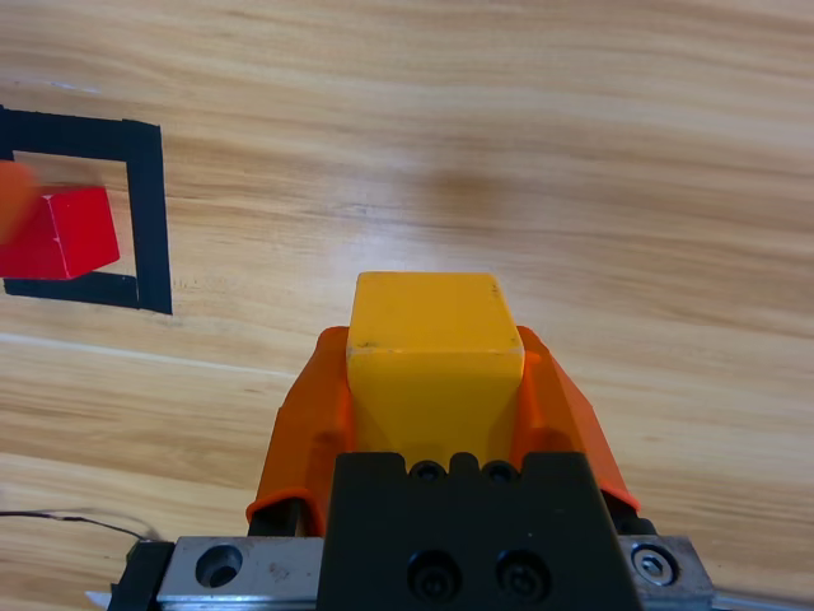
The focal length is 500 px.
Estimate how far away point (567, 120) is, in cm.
22.9
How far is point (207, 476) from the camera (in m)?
0.33
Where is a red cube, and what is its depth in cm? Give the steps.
Location: (66, 241)
Opposite edges: (18, 233), (115, 233)
Size in the image = 115 - 18 = 97 px
Actual size ≈ 4.5 cm
Distance = focal length * actual size / size in the image = 500 * 4.5 / 97 = 23.2 cm
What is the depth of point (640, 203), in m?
0.24
